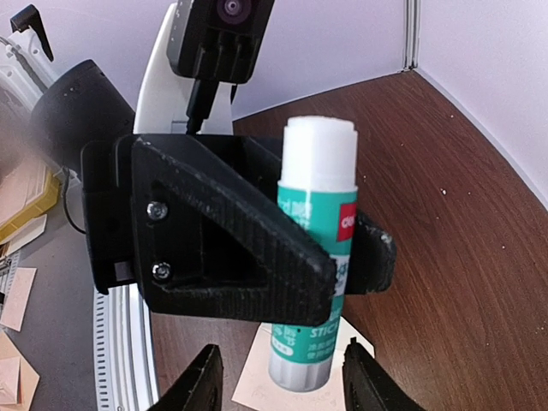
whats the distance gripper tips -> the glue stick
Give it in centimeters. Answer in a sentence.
The Euclidean distance from the gripper fingertips to the glue stick is 6.6 cm.

